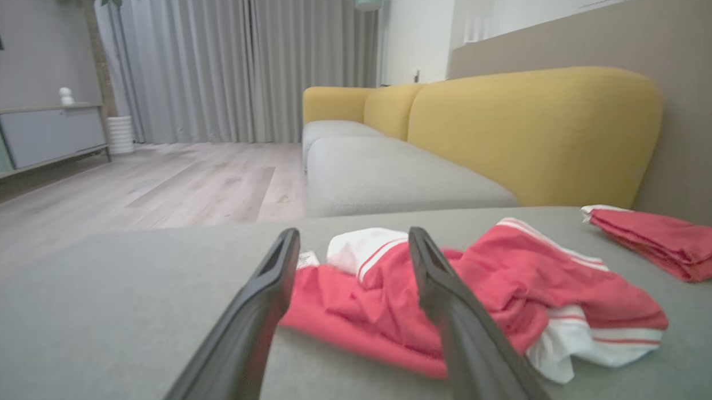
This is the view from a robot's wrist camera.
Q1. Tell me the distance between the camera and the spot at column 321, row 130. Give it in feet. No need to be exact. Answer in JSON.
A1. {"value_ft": 7}

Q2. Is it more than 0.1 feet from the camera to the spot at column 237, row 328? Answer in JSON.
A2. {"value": true}

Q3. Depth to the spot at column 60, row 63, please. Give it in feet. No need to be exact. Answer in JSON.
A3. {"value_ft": 7}

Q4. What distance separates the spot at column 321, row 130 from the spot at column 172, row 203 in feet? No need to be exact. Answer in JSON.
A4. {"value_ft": 3}

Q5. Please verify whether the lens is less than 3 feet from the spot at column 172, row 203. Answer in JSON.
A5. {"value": false}

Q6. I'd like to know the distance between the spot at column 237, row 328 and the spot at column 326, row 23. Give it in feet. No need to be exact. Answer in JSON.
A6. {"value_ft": 13}

